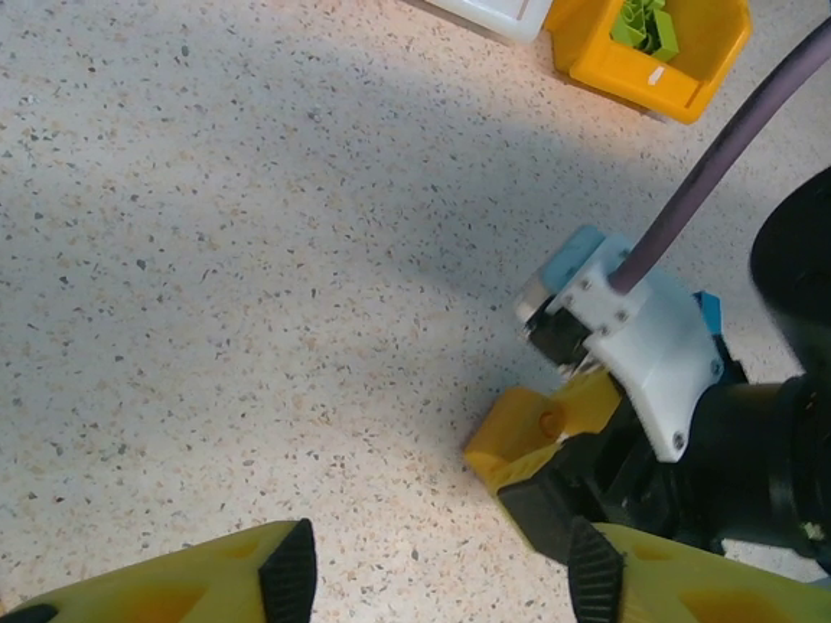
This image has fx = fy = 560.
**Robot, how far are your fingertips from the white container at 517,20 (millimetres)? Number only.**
325

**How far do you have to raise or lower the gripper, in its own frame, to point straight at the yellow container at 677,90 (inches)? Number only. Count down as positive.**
-2.2

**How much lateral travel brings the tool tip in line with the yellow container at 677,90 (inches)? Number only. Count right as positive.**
6.4

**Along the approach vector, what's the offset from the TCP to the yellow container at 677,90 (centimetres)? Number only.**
36.4

